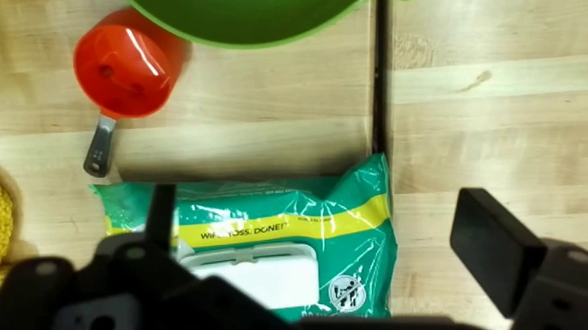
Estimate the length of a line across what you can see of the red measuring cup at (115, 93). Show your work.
True span ≈ 6.3 cm
Edge pixels: (74, 68), (149, 114)
Span in the image = √((149 − 74)² + (114 − 68)²) = 88 px
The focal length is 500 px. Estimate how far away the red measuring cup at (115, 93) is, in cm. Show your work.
Distance from the camera = focal length × true span / span in the image = 500 × 6.3 / 88 = 35.8 cm
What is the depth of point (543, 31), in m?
0.357
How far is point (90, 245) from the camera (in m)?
0.461
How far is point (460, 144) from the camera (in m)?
0.396
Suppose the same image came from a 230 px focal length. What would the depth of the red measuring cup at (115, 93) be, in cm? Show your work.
Distance from the camera = focal length × true span / span in the image = 230 × 6.3 / 88 = 16.5 cm
